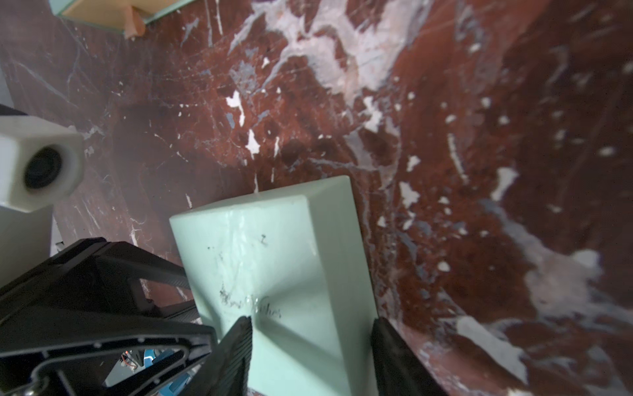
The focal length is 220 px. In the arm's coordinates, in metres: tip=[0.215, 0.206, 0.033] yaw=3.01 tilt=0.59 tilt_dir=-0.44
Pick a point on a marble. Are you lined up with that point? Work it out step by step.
Marble: at (467, 103)
Going straight down, the gripper lands at: (310, 326)
Gap right in the picture ~ 0.042 m
Gap up in the picture ~ 0.082 m
Picture right, in the arm's axes = (cos(yaw), sin(yaw)) = (cos(3.01), sin(3.01)) = (-0.991, 0.131)
Picture up, in the arm's axes = (-sin(yaw), cos(yaw)) = (-0.131, -0.991)
Move = gap right * picture right + gap up * picture up = 0.042 * (-0.991, 0.131) + 0.082 * (-0.131, -0.991) = (-0.052, -0.076) m
New position = tip + move = (0.215, 0.206) + (-0.052, -0.076) = (0.163, 0.130) m
Length of the move = sqrt((-0.052)**2 + (-0.076)**2) = 0.092 m
Lined up (within 0.02 m)? 0.092 >= 0.02, so no
